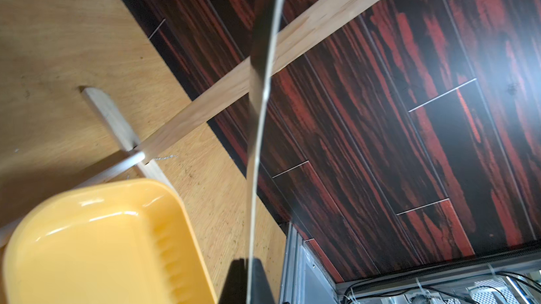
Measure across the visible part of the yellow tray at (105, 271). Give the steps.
Actual size ≈ 17.3 cm
Edge pixels: (4, 259), (202, 258)
Size in the image = √((202 - 4)² + (259 - 258)²) = 198 px
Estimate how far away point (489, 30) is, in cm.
35.9
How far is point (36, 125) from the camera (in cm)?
24.5
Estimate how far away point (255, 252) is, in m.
0.457
